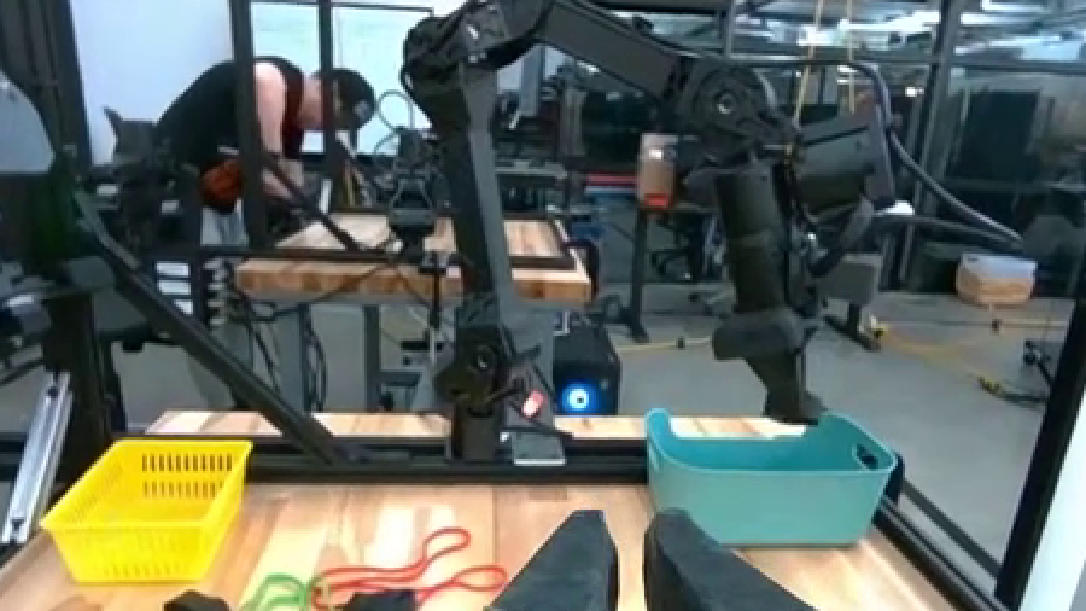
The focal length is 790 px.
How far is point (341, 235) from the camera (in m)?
1.013
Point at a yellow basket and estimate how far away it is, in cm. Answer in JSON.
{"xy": [136, 534], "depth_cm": 50.6}
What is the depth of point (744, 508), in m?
0.583
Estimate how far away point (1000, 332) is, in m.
3.893
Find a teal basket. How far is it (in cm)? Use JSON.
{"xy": [785, 491], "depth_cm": 57.6}
